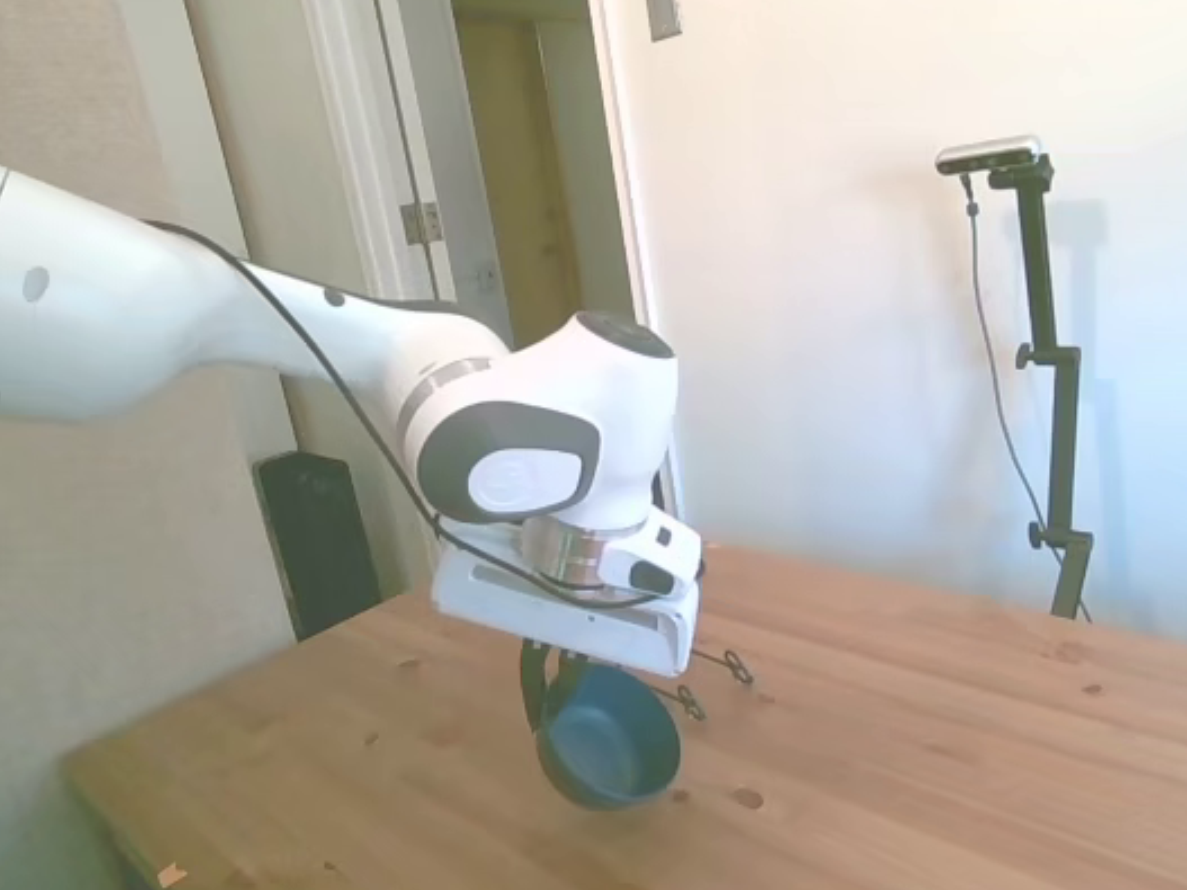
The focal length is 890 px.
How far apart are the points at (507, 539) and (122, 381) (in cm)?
28.6
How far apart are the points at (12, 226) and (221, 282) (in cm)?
11.6
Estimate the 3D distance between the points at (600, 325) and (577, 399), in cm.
5.0
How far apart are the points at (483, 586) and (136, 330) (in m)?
0.31
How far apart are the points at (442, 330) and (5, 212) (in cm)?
24.9
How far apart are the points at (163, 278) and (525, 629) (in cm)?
35.2
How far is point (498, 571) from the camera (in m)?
0.64
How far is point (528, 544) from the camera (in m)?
0.61
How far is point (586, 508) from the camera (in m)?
0.58
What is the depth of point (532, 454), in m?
0.52
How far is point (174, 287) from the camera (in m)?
0.42
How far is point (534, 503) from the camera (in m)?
0.54
